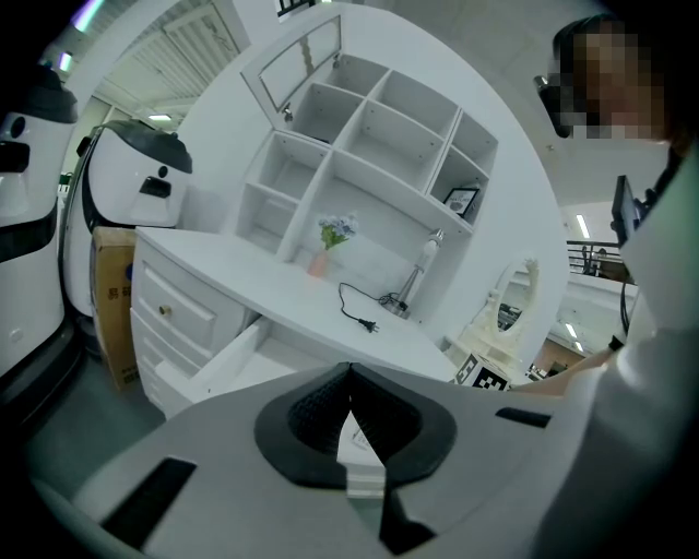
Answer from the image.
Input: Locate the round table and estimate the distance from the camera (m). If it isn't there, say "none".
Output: none
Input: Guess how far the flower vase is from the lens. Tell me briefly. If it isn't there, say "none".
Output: About 0.645 meters from the camera.
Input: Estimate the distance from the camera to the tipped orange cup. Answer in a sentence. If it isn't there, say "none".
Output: none
